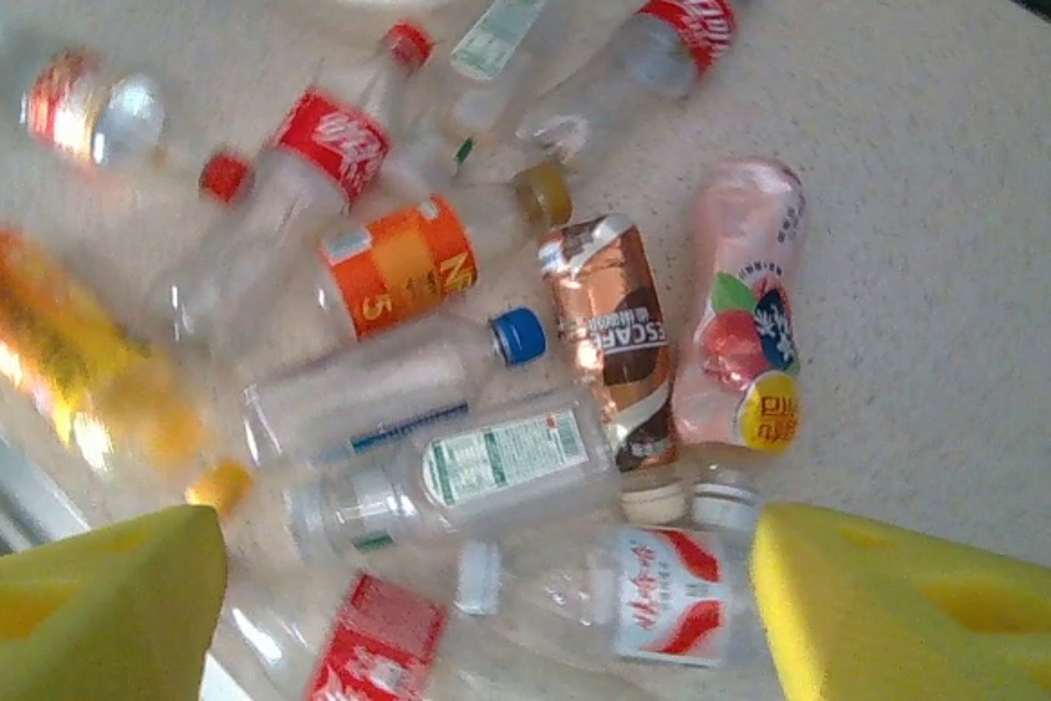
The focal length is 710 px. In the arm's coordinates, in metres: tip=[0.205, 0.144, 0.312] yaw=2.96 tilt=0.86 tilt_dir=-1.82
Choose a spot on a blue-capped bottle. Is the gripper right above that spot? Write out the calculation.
Blue-capped bottle: pixel (383, 385)
Going straight down, the gripper lands at: (444, 564)
Offset right in the image: about -0.033 m
Offset up in the image: about 0.083 m
Image right, in the arm's axes = (cos(yaw), sin(yaw)) = (cos(2.96), sin(2.96)) = (-0.984, 0.181)
Image up, in the arm's axes = (-sin(yaw), cos(yaw)) = (-0.181, -0.984)
Move = offset right * image right + offset up * image up = -0.033 * (-0.984, 0.181) + 0.083 * (-0.181, -0.984) = (0.017, -0.088) m
Goal = tip + move = (0.205, 0.144) + (0.017, -0.088) = (0.222, 0.056) m
Length of the move = sqrt(0.017^2 + (-0.088)^2) = 0.090 m
Lined up (within 0.02 m)? 0.090 >= 0.02, so no
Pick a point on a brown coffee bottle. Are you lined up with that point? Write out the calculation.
Brown coffee bottle: pixel (609, 331)
Going straight down, the gripper lands at: (444, 564)
Offset right in the image: about 0.083 m
Offset up in the image: about 0.111 m
Image right, in the arm's axes = (cos(yaw), sin(yaw)) = (cos(2.96), sin(2.96)) = (-0.984, 0.181)
Image up, in the arm's axes = (-sin(yaw), cos(yaw)) = (-0.181, -0.984)
Move = offset right * image right + offset up * image up = 0.083 * (-0.984, 0.181) + 0.111 * (-0.181, -0.984) = (-0.102, -0.094) m
Goal = tip + move = (0.205, 0.144) + (-0.102, -0.094) = (0.103, 0.050) m
Length of the move = sqrt((-0.102)^2 + (-0.094)^2) = 0.139 m
Lined up (within 0.02 m)? 0.139 >= 0.02, so no
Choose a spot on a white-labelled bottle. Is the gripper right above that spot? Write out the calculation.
White-labelled bottle: pixel (654, 593)
Going straight down, the gripper lands at: (444, 564)
Offset right in the image: about 0.093 m
Offset up in the image: about -0.014 m
Image right, in the arm's axes = (cos(yaw), sin(yaw)) = (cos(2.96), sin(2.96)) = (-0.984, 0.181)
Image up, in the arm's axes = (-sin(yaw), cos(yaw)) = (-0.181, -0.984)
Move = offset right * image right + offset up * image up = 0.093 * (-0.984, 0.181) + (-0.014) * (-0.181, -0.984) = (-0.089, 0.031) m
Goal = tip + move = (0.205, 0.144) + (-0.089, 0.031) = (0.116, 0.175) m
Length of the move = sqrt((-0.089)^2 + 0.031^2) = 0.094 m
Lined up (within 0.02 m)? 0.094 >= 0.02, so no
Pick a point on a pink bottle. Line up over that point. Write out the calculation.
Pink bottle: pixel (744, 322)
Going straight down, the gripper lands at: (444, 564)
Offset right in the image: about 0.153 m
Offset up in the image: about 0.114 m
Image right, in the arm's axes = (cos(yaw), sin(yaw)) = (cos(2.96), sin(2.96)) = (-0.984, 0.181)
Image up, in the arm's axes = (-sin(yaw), cos(yaw)) = (-0.181, -0.984)
Move = offset right * image right + offset up * image up = 0.153 * (-0.984, 0.181) + 0.114 * (-0.181, -0.984) = (-0.171, -0.084) m
Goal = tip + move = (0.205, 0.144) + (-0.171, -0.084) = (0.034, 0.060) m
Length of the move = sqrt((-0.171)^2 + (-0.084)^2) = 0.191 m
Lined up before the move (within 0.02 m)? 0.191 >= 0.02, so no
